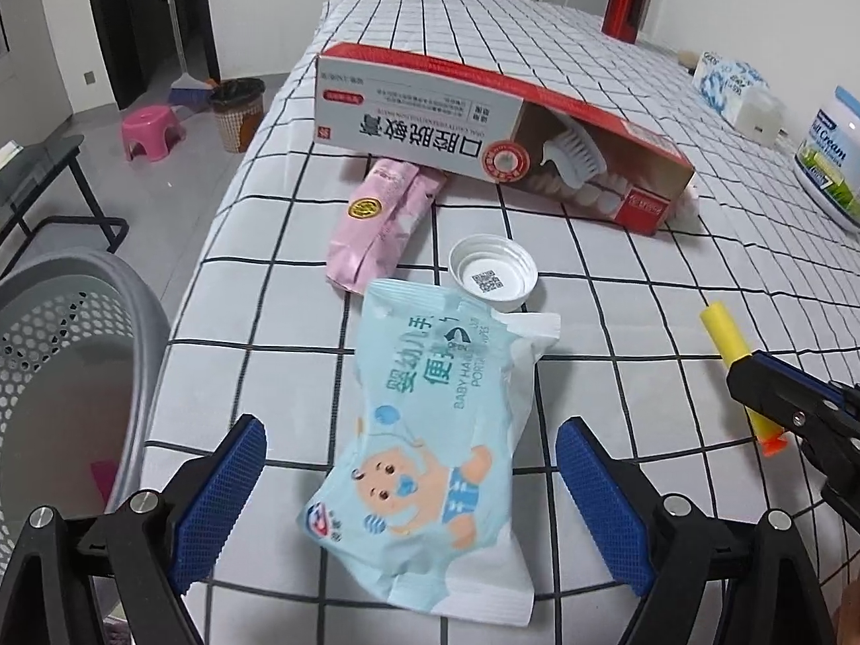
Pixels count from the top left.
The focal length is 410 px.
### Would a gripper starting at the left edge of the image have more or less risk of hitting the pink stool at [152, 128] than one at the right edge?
more

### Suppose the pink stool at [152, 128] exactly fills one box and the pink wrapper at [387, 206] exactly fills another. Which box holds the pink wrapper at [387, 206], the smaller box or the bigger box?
the smaller box

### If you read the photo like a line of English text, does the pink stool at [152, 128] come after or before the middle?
before

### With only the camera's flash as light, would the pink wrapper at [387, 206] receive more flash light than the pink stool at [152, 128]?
yes

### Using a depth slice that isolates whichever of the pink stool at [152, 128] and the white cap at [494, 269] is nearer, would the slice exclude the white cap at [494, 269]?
no

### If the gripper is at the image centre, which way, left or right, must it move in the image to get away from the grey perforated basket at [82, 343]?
right

